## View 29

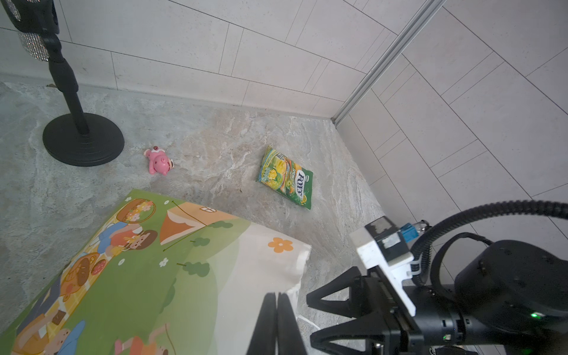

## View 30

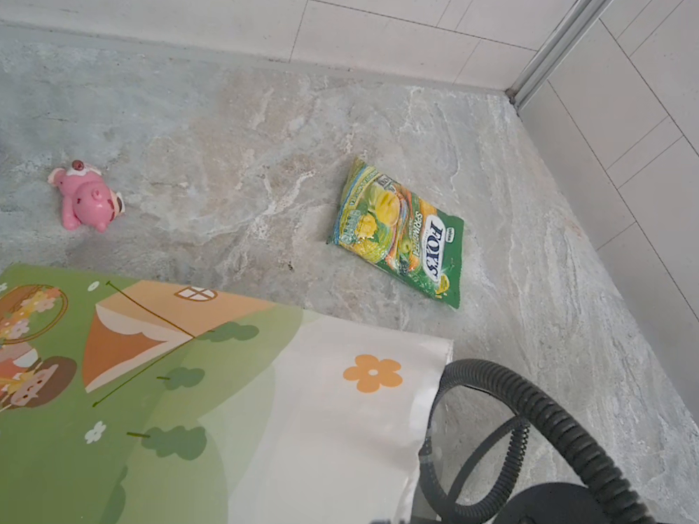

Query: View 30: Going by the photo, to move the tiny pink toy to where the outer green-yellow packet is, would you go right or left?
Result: right
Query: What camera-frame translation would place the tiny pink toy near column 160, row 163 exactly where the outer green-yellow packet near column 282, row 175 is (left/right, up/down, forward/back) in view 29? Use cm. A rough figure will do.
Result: right: 26 centimetres, then down: 1 centimetre, then forward: 15 centimetres
